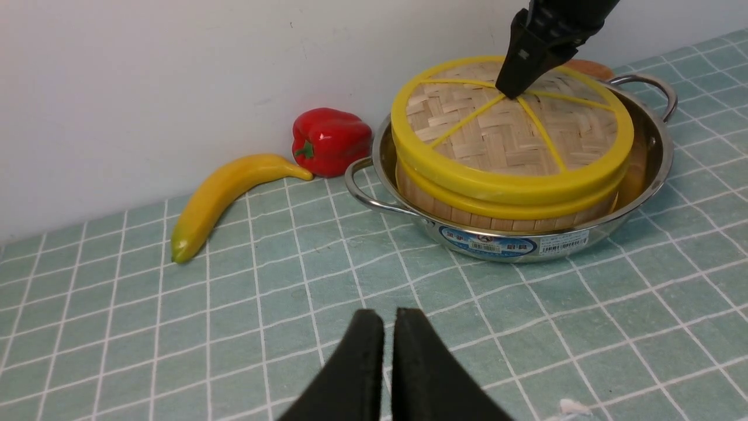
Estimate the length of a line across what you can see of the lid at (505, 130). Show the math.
Real size ≈ 21.7 cm
Edges: (392, 113), (629, 149)
Apparent size = sqrt((629 - 392)^2 + (149 - 113)^2) = 240 px
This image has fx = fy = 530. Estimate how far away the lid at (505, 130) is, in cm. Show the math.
Depth = focal length * real size / apparent size = 530 * 21.7 / 240 = 47.9 cm
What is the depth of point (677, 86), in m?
0.679
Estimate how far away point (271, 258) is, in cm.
54.4
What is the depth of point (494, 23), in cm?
61.9
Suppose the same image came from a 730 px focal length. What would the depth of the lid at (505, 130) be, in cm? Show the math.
Depth = focal length * real size / apparent size = 730 * 21.7 / 240 = 66.0 cm
